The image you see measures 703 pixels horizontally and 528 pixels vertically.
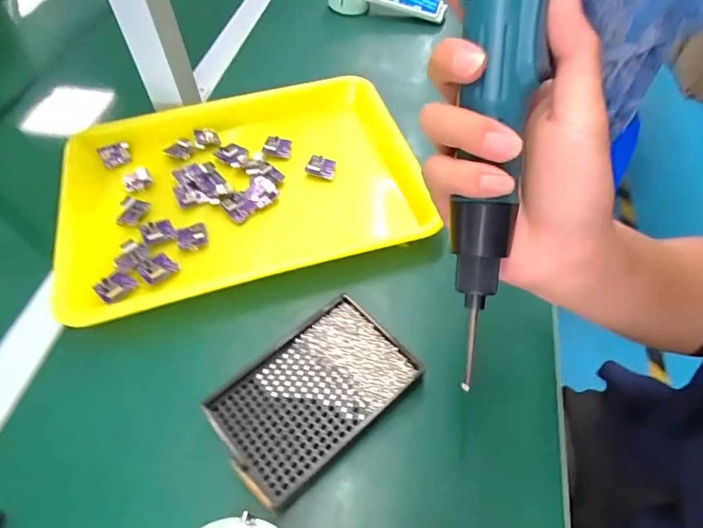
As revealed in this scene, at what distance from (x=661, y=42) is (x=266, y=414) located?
0.885 meters

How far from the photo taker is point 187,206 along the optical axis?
0.443 meters

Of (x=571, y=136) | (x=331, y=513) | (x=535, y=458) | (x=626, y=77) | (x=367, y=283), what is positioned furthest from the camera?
(x=626, y=77)

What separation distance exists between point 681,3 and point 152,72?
31.80 inches

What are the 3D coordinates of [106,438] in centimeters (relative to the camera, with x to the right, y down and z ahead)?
(-17.5, 12.5, 32.8)

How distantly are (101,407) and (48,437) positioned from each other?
0.118 feet

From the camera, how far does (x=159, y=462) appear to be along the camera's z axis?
1.083 ft

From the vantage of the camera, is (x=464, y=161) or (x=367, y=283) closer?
(x=464, y=161)

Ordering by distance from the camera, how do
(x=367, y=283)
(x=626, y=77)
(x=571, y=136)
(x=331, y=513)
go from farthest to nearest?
(x=626, y=77) > (x=367, y=283) > (x=331, y=513) > (x=571, y=136)

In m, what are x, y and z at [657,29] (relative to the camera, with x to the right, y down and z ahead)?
(0.507, -0.387, 0.756)

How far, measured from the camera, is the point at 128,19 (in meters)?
0.445

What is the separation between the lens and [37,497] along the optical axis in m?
0.302

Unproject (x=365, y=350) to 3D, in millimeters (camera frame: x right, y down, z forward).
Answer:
(11, 65, 345)

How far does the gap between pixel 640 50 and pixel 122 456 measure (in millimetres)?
939

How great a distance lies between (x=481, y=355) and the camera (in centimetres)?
34.9

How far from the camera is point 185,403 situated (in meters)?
0.352

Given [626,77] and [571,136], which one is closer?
[571,136]

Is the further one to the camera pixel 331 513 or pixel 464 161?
pixel 331 513

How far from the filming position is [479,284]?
0.225m

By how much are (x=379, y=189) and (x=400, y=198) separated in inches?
0.88

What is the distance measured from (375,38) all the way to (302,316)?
1.471 ft

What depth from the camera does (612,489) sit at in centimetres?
39.8

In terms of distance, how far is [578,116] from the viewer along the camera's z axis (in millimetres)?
201
